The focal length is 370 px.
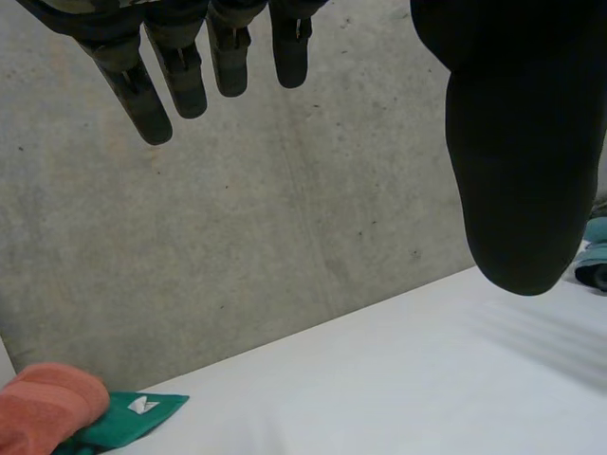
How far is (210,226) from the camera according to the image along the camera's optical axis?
0.700 metres

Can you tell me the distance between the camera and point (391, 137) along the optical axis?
0.780 meters

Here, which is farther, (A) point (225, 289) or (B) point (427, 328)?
(A) point (225, 289)

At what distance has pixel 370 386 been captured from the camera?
0.494 metres

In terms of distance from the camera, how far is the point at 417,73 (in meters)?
0.785

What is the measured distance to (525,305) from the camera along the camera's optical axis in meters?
0.588

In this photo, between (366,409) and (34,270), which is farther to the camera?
(34,270)

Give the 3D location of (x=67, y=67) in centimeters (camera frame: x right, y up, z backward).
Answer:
(-40.0, 27.6, -62.4)

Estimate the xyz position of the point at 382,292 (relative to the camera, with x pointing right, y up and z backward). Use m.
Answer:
(0.168, -0.133, -0.798)

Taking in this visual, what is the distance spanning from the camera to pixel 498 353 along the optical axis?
485 millimetres

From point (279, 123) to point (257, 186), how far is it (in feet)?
0.422

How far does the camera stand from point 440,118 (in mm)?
805

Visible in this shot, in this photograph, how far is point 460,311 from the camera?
0.636 m

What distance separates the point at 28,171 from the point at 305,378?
22.46 inches

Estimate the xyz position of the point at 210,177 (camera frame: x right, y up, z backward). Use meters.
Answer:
(-0.176, 0.099, -0.694)

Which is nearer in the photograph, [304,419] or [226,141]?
[304,419]

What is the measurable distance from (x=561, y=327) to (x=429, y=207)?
1.211ft

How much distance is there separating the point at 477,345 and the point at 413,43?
61.5cm

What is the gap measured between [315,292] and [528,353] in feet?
1.293

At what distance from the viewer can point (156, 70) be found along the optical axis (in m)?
0.655

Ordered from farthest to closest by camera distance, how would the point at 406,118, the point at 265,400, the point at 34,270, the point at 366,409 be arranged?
the point at 406,118
the point at 34,270
the point at 265,400
the point at 366,409

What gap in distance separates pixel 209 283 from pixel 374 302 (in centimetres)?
34.5

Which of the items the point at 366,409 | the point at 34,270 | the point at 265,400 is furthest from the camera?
the point at 34,270
